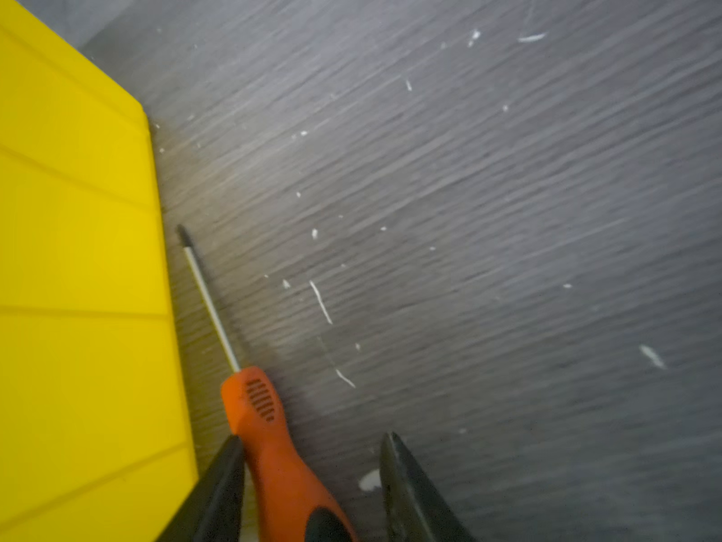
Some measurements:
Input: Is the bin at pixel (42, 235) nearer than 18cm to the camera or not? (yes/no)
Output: Yes.
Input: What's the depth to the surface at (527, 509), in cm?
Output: 9.0cm.
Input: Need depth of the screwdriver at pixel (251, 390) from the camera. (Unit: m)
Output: 0.100m.
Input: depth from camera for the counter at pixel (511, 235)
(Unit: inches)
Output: 3.9in.
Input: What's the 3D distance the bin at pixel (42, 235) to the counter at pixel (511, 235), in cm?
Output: 14.3cm.
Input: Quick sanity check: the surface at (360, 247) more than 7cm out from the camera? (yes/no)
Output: Yes.
